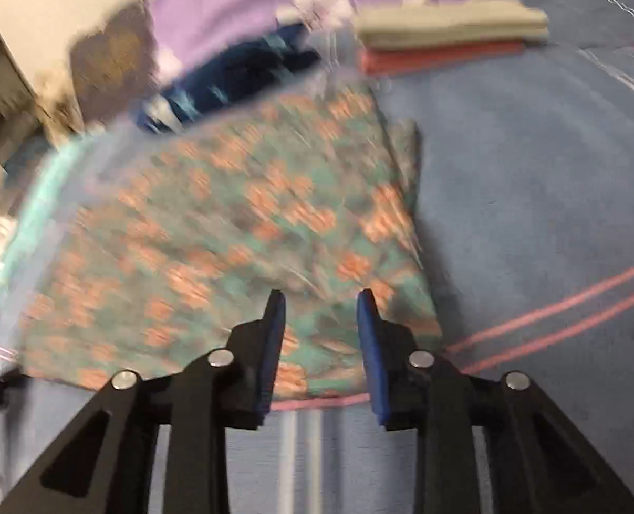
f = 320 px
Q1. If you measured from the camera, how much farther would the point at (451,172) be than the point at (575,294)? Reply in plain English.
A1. Depth difference is 74mm.

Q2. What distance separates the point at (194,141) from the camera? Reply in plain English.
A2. Roughly 372mm from the viewpoint.

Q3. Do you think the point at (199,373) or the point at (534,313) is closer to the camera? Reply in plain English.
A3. The point at (199,373) sits closer.

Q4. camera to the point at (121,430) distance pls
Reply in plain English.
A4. The point at (121,430) sits about 53mm away.

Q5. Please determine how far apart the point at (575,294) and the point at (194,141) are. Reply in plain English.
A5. Best guess: 414mm.

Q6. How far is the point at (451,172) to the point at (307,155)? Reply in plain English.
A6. 125mm or so.

